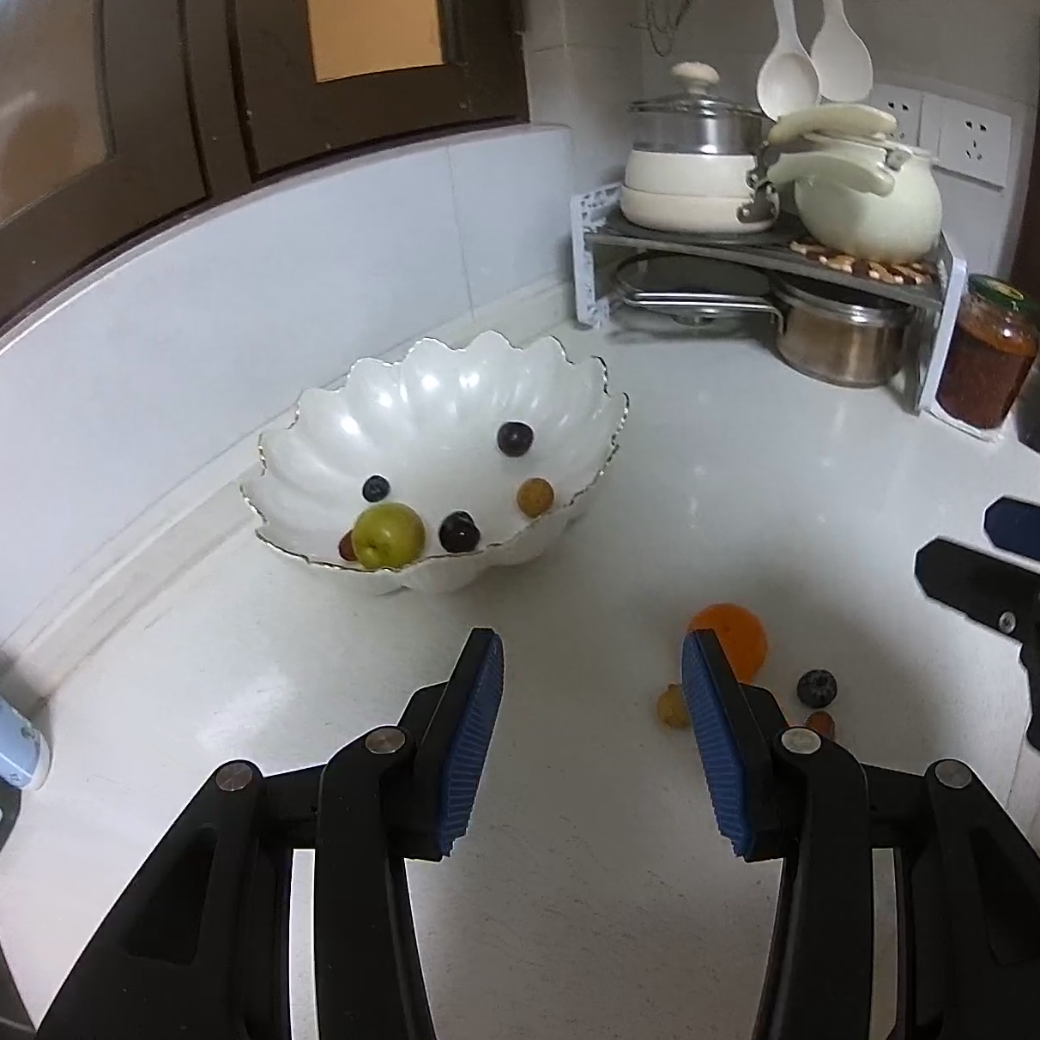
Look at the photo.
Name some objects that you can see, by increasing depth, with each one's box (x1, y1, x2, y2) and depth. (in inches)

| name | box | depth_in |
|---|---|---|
| dark blueberry | [795, 669, 837, 709] | 9.8 |
| orange fruit | [688, 603, 768, 682] | 10.2 |
| green apple | [351, 502, 426, 571] | 12.1 |
| dark blueberry | [438, 511, 481, 553] | 13.1 |
| cream ceramic pot | [768, 105, 942, 263] | 14.5 |
| glass jar | [937, 275, 1038, 430] | 14.6 |
| dark blueberry | [497, 421, 535, 457] | 16.1 |
| white scalloped bowl | [242, 332, 628, 594] | 16.1 |
| stainless steel pot | [614, 255, 913, 388] | 18.1 |

